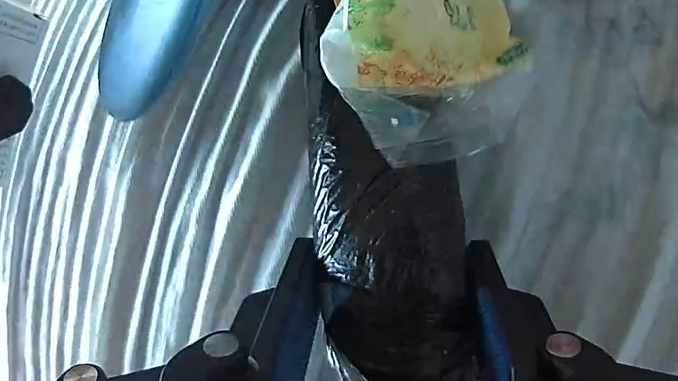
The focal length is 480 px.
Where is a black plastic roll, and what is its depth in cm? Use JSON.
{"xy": [395, 336], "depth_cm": 9.6}
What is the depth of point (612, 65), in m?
0.14
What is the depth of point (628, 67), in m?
0.13
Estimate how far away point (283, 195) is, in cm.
13.9
